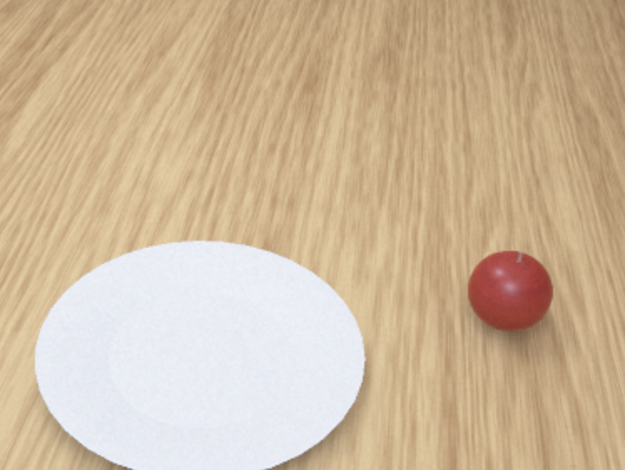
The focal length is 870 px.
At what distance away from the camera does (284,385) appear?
0.634 m

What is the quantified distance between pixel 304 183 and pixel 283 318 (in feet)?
0.652

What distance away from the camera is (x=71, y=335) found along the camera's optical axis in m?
0.643

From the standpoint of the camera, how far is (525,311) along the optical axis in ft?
2.202

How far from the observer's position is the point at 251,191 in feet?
2.721

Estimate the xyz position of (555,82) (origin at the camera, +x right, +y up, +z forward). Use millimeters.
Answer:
(288, 180, 1054)

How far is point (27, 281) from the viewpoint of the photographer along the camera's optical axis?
0.703 m

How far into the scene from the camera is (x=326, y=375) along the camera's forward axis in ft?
2.085

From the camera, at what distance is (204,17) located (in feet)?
3.688

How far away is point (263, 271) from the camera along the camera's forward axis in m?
0.719

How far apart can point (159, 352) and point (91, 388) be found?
0.063 m

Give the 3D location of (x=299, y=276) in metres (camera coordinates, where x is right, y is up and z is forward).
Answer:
(-0.011, -0.035, 0.714)

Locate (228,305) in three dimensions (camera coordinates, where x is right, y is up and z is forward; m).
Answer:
(-0.068, -0.057, 0.696)

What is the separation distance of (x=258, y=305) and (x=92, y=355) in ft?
0.456

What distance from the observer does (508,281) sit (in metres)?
0.670
